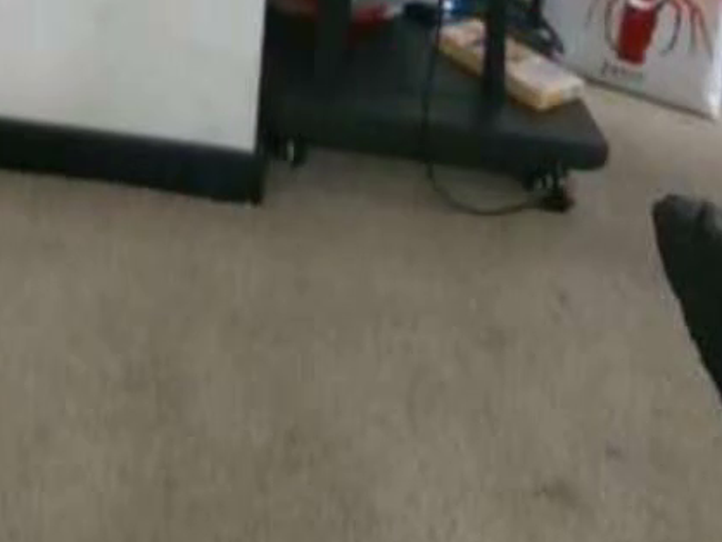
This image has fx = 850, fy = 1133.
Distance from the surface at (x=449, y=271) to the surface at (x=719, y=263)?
800 millimetres
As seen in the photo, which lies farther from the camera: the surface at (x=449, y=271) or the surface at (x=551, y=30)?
the surface at (x=551, y=30)
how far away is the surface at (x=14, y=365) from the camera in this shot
684 millimetres
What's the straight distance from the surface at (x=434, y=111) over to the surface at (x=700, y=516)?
438 millimetres
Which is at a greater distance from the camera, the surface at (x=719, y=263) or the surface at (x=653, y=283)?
the surface at (x=653, y=283)
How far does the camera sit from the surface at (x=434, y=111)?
1003 millimetres
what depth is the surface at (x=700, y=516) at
720 millimetres
